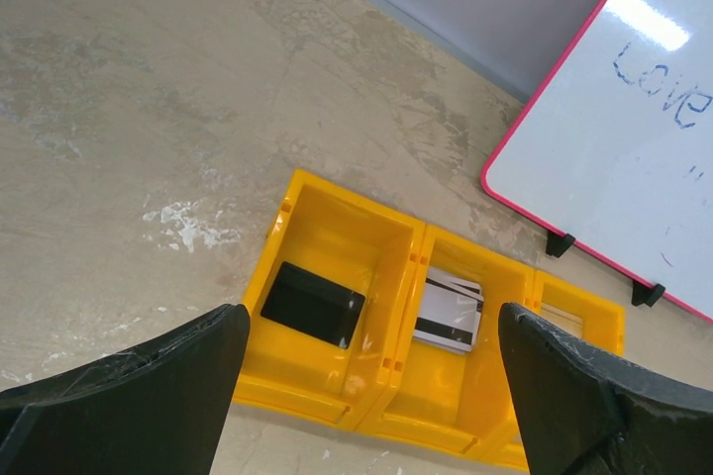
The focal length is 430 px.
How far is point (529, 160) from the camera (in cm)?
46.5
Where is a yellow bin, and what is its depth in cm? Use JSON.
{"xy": [339, 235], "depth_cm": 40.5}
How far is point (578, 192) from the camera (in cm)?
48.0
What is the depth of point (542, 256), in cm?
51.6
